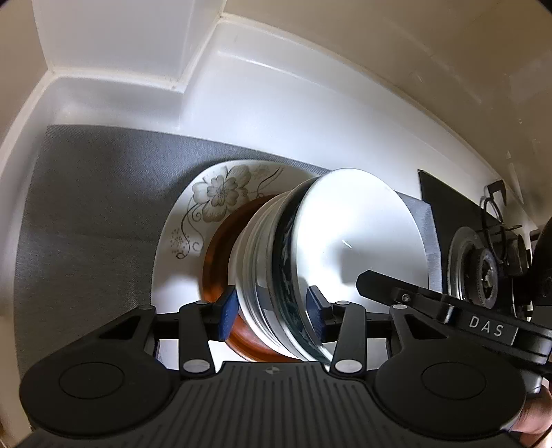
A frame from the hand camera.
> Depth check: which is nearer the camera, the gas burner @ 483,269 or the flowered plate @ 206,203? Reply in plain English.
Going with the flowered plate.
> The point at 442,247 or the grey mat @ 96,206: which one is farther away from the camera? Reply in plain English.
That's the point at 442,247.
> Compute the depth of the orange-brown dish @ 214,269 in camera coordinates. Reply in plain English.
Around 19.2 cm.
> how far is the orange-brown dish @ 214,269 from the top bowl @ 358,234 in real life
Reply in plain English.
It's about 10.9 cm.
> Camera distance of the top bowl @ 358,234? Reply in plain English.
Somewhere near 18.2 cm.
